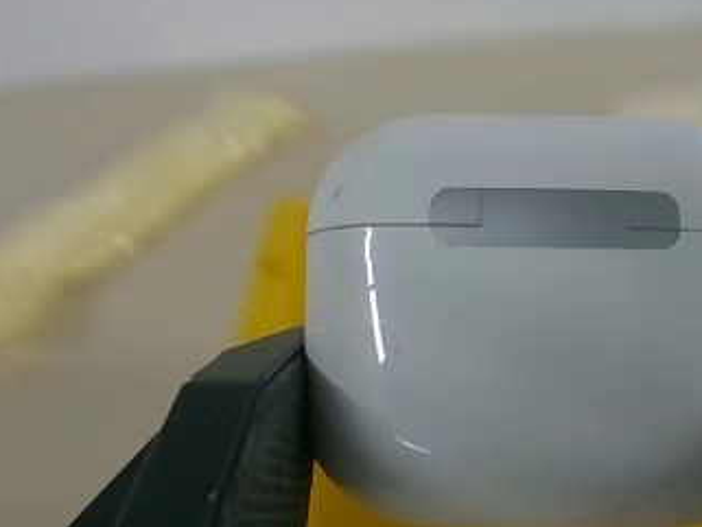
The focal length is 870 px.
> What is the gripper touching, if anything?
a white earbud case
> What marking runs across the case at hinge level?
a thin dark seam line
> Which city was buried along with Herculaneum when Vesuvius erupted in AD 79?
Pompeii
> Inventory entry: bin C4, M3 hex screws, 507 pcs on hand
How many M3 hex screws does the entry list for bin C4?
The entry lists 507 pcs.
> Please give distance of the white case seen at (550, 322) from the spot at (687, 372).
0.014 m.
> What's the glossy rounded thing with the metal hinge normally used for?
It's normally used to store and charge wireless earbuds.
